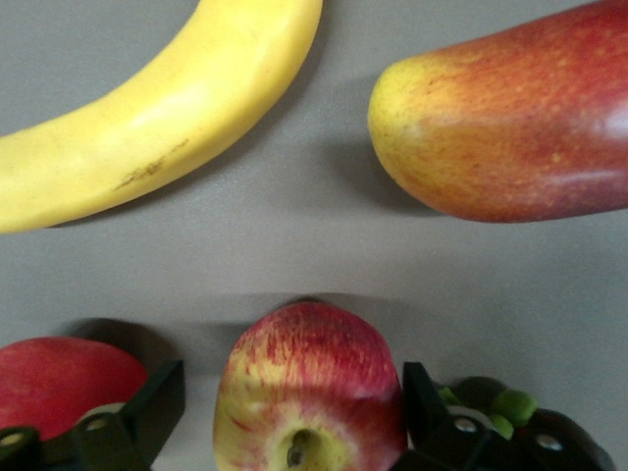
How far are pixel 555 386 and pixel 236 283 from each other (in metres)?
0.156

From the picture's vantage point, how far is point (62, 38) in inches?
6.22

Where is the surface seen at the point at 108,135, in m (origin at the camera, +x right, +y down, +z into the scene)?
(-0.070, -0.035, 0.127)

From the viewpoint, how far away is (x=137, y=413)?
0.378 ft

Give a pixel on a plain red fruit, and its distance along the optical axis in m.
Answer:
(59, 377), 0.138 m

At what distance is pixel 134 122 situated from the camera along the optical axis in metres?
0.125

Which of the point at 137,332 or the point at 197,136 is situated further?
the point at 137,332

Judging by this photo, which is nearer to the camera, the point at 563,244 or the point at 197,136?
the point at 197,136

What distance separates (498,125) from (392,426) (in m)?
0.095

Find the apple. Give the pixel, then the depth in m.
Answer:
(309,393), 0.114 m

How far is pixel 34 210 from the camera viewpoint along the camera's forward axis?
0.140 m

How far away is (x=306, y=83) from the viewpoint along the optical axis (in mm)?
156

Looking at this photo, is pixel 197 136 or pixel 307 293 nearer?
pixel 197 136

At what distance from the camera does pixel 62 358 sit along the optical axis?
14.5cm

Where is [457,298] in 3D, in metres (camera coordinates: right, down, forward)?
(0.063, 0.027, 0.171)

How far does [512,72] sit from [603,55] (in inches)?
0.86

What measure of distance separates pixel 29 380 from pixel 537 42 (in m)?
0.197

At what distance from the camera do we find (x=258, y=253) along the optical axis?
0.564 feet

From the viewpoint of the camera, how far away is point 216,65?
121mm
